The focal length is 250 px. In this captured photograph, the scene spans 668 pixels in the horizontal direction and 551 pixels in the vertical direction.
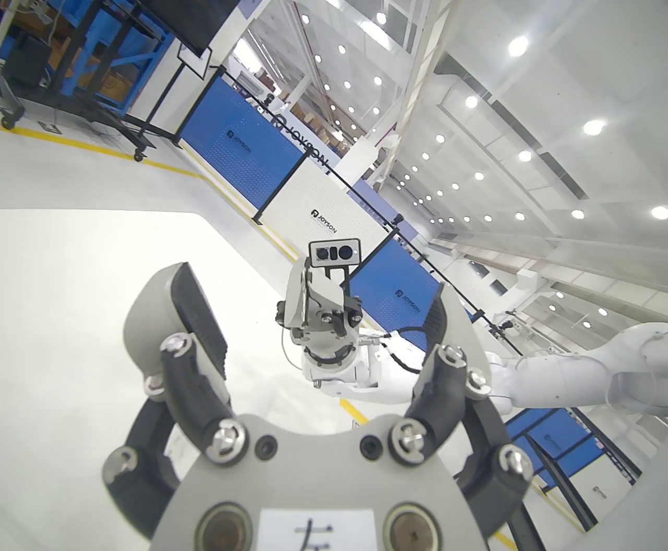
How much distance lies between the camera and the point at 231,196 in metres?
3.327

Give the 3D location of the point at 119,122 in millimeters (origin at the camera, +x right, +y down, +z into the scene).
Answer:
(-1741, -1300, 1984)

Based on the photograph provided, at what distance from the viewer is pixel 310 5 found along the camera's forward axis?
464.2 cm

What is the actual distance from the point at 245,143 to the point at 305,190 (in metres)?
0.943

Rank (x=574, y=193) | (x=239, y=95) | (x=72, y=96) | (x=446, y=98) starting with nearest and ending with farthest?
1. (x=72, y=96)
2. (x=239, y=95)
3. (x=574, y=193)
4. (x=446, y=98)

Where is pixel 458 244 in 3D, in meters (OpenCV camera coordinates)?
(3.730, -0.890, 6.885)

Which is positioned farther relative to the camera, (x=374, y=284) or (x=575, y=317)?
(x=575, y=317)

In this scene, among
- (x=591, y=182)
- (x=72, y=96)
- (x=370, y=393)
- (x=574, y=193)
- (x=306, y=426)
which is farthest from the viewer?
(x=574, y=193)

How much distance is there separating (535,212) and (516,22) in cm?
370.1

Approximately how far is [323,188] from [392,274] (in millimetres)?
1400

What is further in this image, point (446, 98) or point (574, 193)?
point (446, 98)

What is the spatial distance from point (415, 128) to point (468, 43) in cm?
232.8

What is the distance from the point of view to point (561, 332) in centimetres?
565.8

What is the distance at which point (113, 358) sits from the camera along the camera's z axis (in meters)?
0.279

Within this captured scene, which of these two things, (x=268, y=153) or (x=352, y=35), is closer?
(x=268, y=153)

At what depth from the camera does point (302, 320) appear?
0.222 meters

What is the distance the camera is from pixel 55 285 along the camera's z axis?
0.281m

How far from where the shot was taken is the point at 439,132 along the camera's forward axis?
543.0cm

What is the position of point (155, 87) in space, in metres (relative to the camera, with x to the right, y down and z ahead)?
(-1.734, -1.938, 2.408)

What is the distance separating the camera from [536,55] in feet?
9.817

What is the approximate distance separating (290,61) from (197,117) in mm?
4701

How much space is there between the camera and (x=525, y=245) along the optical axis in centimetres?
613.2

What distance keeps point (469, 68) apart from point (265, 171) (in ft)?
12.662
